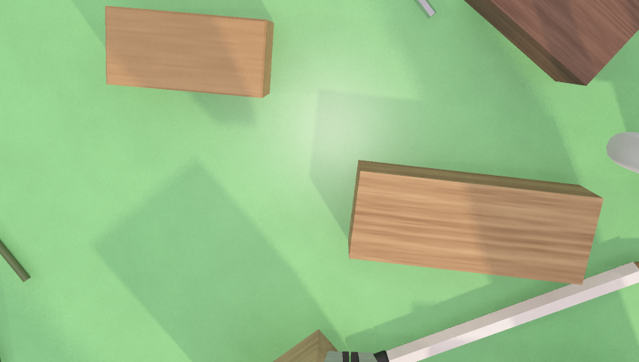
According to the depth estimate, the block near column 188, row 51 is 18.3 centimeters from the camera.
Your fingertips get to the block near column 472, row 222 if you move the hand 4.6 centimeters right, 3.6 centimeters up and 3.2 centimeters forward.
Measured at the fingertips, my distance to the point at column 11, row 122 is 16.2 centimeters.
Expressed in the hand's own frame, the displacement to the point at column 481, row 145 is 5.3 centimeters right, 6.1 centimeters up and 5.3 centimeters forward.
